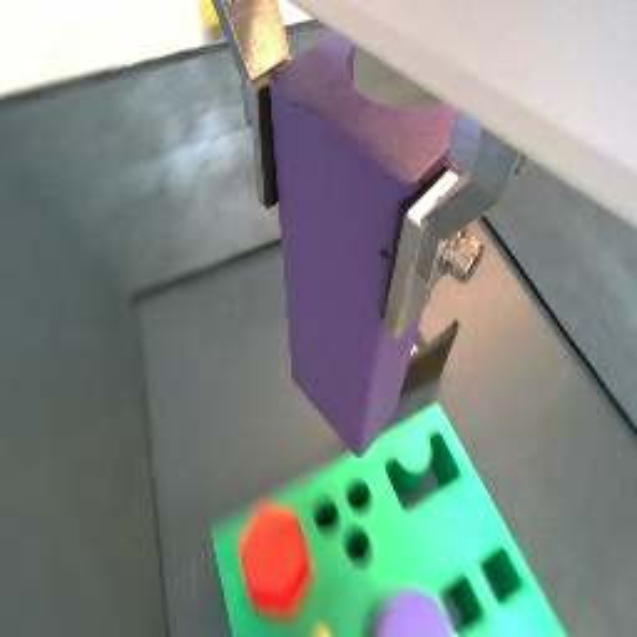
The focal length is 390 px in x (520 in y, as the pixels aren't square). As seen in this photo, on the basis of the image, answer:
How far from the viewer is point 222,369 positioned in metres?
0.457

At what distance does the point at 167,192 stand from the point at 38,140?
14.9cm

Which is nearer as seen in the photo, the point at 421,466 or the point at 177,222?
the point at 421,466

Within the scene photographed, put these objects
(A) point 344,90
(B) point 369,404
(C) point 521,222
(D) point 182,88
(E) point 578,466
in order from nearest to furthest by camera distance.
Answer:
(A) point 344,90, (B) point 369,404, (E) point 578,466, (D) point 182,88, (C) point 521,222

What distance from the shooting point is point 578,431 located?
1.377ft

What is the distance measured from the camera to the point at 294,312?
0.211 metres

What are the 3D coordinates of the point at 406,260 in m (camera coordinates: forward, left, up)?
(0.129, -0.032, 0.015)

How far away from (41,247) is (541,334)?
588 mm

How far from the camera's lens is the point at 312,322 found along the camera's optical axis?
0.204m

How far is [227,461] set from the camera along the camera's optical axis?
40.5 cm

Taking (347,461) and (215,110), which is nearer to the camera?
(347,461)

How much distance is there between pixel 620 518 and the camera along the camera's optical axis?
37.8cm

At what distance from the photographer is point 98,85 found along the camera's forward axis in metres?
0.472

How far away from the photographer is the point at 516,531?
373 mm

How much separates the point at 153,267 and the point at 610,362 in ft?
1.821

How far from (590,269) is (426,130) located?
46.0 cm

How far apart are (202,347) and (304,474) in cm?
17.2

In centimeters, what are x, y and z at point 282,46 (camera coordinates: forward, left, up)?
(13.5, 1.0, 7.2)

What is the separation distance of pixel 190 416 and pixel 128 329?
0.116m

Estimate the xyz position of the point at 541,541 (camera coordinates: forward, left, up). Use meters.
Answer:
(0.368, -0.220, -0.158)

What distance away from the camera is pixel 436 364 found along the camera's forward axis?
42.5cm

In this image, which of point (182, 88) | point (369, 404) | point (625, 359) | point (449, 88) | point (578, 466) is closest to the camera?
point (449, 88)
